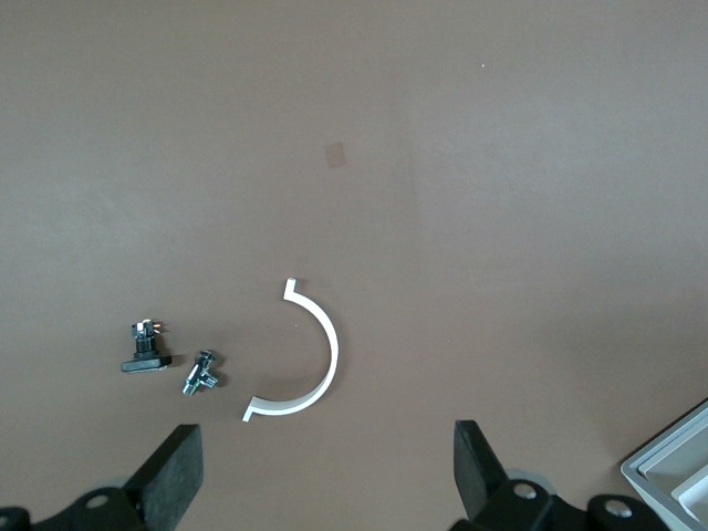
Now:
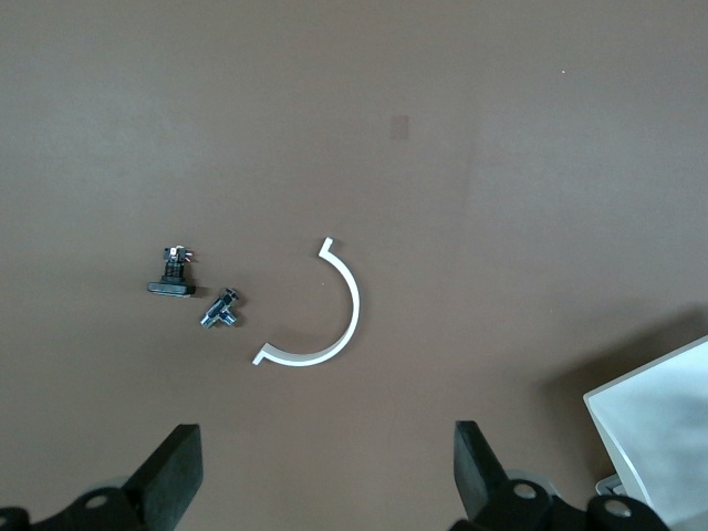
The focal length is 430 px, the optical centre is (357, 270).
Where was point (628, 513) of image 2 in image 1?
on the gripper
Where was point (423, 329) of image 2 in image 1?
[406, 348]
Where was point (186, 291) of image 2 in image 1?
[161, 363]
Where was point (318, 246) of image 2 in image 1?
[281, 289]
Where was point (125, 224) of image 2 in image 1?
[88, 309]
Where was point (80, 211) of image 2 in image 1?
[41, 307]
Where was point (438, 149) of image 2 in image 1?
[378, 168]
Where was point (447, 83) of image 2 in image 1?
[372, 102]
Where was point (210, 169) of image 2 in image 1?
[160, 237]
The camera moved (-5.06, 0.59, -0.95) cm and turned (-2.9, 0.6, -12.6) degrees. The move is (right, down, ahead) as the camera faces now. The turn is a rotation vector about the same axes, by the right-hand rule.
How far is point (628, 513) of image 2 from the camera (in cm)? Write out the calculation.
Same point in image 1: it moves with the camera, so can't triangulate
Depth ≈ 9.2 cm
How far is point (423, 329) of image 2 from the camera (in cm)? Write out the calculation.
Same point in image 1: (406, 348)
Lens distortion: small
With the camera's turn undone = (406, 348) rotated by (2.9, -0.6, 12.6) degrees = (385, 334)
Shift in x = 385 − 423 = -38 px
Pixels from centre = 385 − 357 = 28 px
Depth = (focal length × move right − pixels from centre × move ahead) ÷ shift = (430 × (-5.06) − 28 × (-0.95)) ÷ (-38) = (-2175.8 − (-26.6)) ÷ (-38) = -2149.2 ÷ (-38) = 56.6 cm
